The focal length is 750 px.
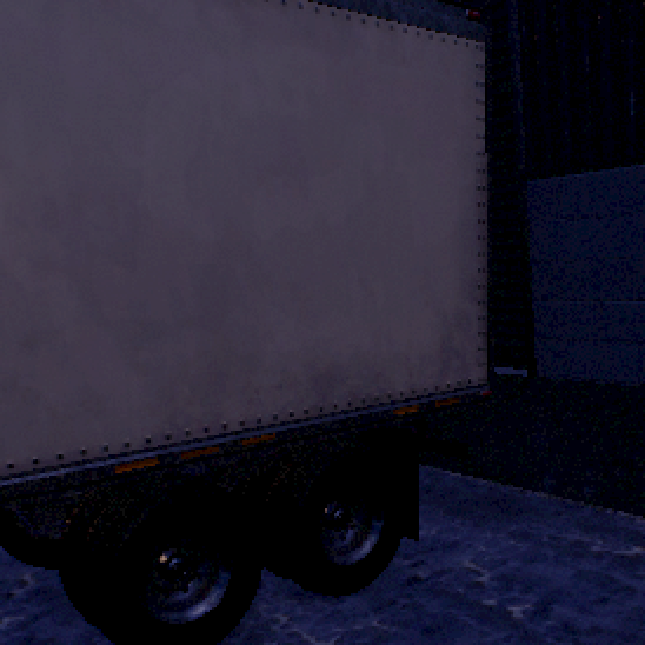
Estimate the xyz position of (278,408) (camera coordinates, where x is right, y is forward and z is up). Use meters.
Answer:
(-0.26, 4.73, -0.56)

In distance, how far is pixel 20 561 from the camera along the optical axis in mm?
6346

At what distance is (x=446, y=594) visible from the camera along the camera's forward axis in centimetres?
501

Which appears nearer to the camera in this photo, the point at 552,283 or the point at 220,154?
the point at 220,154

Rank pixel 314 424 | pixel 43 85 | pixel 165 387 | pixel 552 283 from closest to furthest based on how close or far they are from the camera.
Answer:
pixel 43 85 → pixel 165 387 → pixel 314 424 → pixel 552 283

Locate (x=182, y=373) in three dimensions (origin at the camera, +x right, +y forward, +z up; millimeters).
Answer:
(-781, 4334, -314)

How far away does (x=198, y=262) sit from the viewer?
4395mm

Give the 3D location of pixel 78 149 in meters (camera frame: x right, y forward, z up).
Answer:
(-1.19, 4.01, 0.82)

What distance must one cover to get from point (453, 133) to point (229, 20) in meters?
1.83

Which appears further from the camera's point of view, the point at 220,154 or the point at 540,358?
the point at 540,358

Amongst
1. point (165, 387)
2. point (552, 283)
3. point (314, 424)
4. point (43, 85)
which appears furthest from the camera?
point (552, 283)

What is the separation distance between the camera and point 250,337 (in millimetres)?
4602

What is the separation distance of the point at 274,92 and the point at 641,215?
2516 millimetres

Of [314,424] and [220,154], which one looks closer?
[220,154]

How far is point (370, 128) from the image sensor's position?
5137 millimetres

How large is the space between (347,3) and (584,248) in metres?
2.27

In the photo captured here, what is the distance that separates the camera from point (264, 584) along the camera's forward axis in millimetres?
5432

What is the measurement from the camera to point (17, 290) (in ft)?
12.5

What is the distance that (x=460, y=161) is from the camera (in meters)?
5.65

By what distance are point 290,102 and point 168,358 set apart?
1.71 m

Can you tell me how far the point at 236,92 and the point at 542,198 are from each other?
2437 mm

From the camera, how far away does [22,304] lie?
12.6ft

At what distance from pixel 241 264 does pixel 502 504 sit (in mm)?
3706
